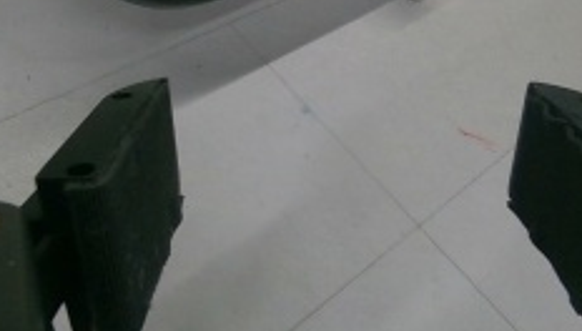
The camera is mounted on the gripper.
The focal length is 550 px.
| camera depth of the surface at x=382, y=53 (inches) | 7.5 |
| the surface at x=450, y=289 to the surface at x=344, y=129 straight line (inches) | 2.3 |
| the surface at x=450, y=289 camera distance (inches) | 5.8 |
| range the surface at x=575, y=18 to the surface at x=425, y=277 (inches) | 5.6 |
| the surface at x=575, y=18 depth value (inches) | 8.7 |
| lens-to-surface at x=525, y=282 distance (inches) | 6.0 |
